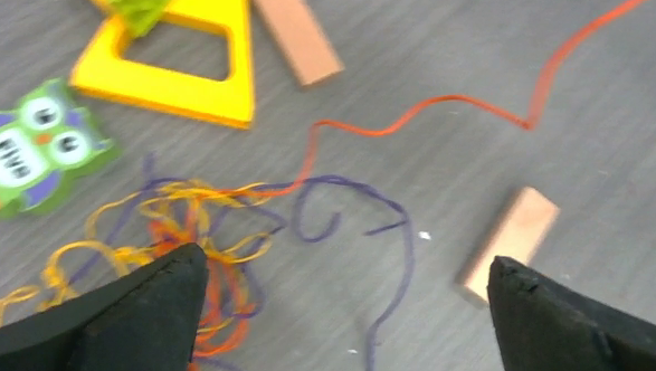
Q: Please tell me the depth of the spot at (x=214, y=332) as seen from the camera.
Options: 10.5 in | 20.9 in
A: 10.5 in
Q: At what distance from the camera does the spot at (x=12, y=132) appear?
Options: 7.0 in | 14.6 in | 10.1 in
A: 10.1 in
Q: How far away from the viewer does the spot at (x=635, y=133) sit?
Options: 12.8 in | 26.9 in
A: 12.8 in
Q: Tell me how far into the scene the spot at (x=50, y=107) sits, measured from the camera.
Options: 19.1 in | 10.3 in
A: 10.3 in
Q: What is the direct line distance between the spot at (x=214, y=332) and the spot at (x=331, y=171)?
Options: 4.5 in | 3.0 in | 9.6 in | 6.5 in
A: 4.5 in
